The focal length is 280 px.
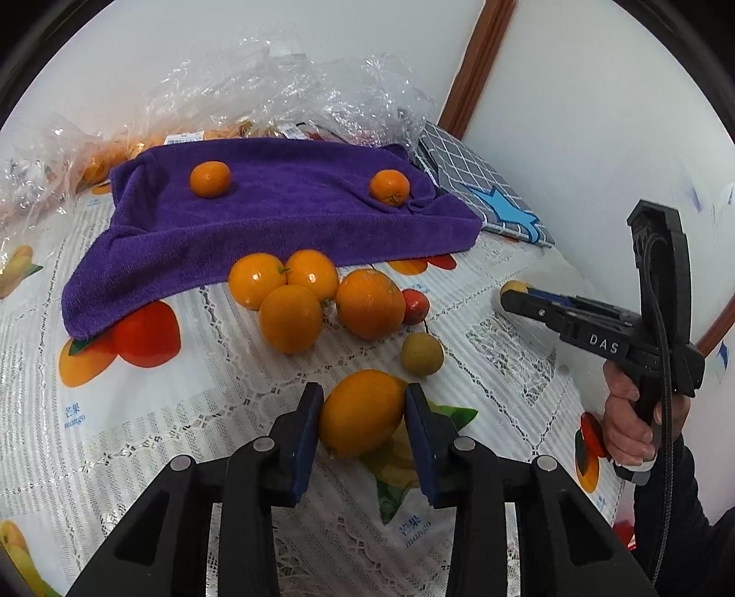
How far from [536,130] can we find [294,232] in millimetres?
678

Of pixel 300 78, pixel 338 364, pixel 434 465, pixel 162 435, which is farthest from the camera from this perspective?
pixel 300 78

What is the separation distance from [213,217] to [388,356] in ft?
0.579

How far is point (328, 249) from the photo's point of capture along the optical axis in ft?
0.623

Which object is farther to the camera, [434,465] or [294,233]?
[294,233]

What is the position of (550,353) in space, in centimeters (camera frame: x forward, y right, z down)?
(21.3, 16.9, 3.2)

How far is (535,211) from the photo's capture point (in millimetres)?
560

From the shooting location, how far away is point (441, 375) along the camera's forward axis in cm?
16.7

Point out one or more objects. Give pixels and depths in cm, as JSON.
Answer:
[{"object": "small red fruit", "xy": [416, 306], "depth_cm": 17.7}, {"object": "fruit-print tablecloth", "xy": [161, 436], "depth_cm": 9.3}, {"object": "orange", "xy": [361, 420], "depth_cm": 10.1}, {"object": "purple towel", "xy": [276, 221], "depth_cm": 15.9}]

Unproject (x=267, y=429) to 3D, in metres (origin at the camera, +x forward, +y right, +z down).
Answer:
(0.115, -0.043, 0.050)

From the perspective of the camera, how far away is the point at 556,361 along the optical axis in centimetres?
20.9

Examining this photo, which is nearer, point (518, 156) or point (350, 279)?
point (350, 279)

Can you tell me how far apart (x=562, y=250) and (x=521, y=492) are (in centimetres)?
67.2

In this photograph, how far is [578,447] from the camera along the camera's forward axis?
0.153 metres

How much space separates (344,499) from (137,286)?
0.157 m

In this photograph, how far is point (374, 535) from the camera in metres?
0.093

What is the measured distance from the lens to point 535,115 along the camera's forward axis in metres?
0.451

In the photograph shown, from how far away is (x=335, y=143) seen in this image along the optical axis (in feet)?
1.078
